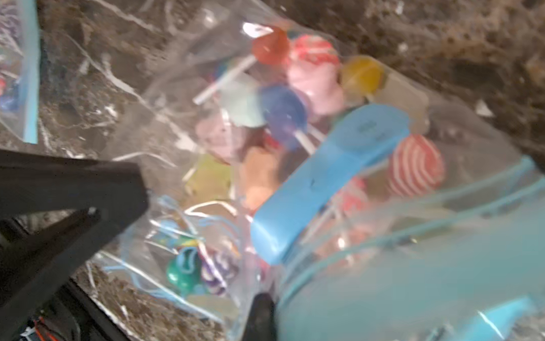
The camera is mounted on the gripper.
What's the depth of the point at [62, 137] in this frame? Approximately 281 mm.
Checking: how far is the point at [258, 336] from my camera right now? Approximately 82 mm.
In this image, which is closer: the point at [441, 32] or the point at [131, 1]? The point at [441, 32].
